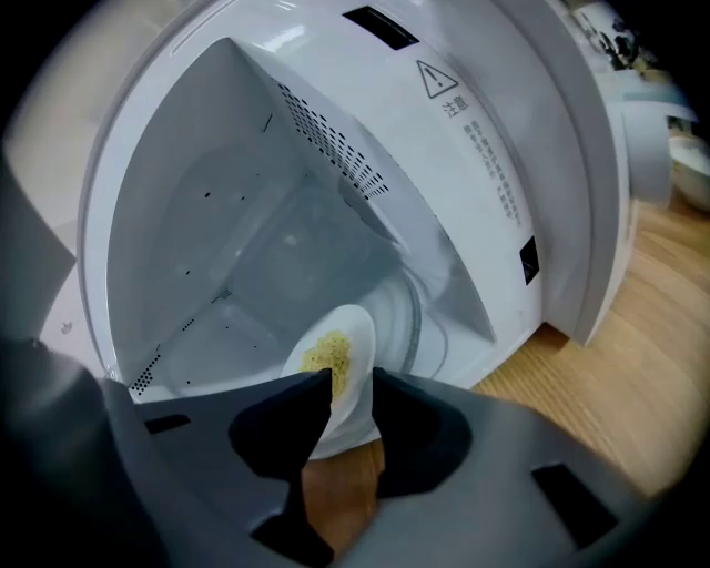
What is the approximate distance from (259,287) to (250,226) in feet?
0.41

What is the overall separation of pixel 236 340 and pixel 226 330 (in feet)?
0.08

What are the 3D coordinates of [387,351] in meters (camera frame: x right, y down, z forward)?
(0.027, 0.051, 0.128)

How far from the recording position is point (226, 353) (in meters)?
0.23

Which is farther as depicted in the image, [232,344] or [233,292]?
[233,292]

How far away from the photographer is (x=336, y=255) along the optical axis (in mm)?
292

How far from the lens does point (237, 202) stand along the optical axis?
0.16 metres

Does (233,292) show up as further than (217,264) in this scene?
Yes

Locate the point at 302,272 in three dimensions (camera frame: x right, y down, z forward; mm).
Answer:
(-94, -28, 298)

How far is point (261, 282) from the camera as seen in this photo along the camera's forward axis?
0.29 m

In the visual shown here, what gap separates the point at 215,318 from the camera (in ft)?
0.80

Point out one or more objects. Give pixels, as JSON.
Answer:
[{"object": "glass turntable", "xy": [417, 315]}, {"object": "plate", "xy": [332, 356]}]

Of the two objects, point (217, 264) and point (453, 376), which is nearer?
point (453, 376)

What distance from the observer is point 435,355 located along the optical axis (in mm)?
103

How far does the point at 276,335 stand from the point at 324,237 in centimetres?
22.3

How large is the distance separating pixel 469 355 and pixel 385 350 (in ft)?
0.21

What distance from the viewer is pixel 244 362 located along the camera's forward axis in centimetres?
24.9

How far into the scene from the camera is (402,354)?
0.12 metres
